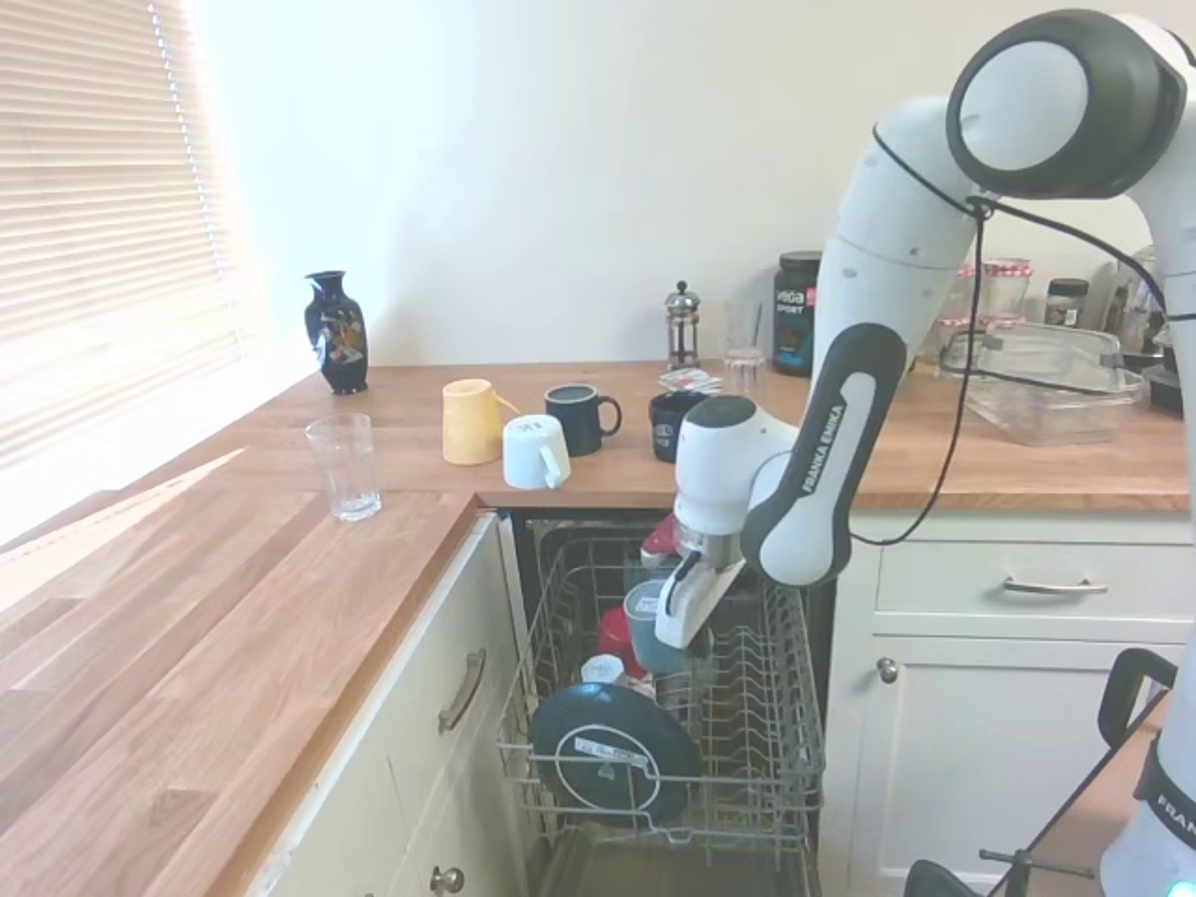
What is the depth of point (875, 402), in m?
0.591
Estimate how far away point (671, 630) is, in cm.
79.5
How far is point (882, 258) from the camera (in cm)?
56.7
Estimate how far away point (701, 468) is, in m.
0.744
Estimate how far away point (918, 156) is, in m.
0.530
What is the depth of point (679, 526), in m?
0.805
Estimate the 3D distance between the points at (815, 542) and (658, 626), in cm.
22.8
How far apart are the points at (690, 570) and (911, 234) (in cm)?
40.2
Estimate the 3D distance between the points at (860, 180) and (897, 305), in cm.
10.0
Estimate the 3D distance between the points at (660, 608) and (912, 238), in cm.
43.9
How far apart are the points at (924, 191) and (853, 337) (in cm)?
11.5
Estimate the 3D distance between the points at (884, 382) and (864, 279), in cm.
8.2
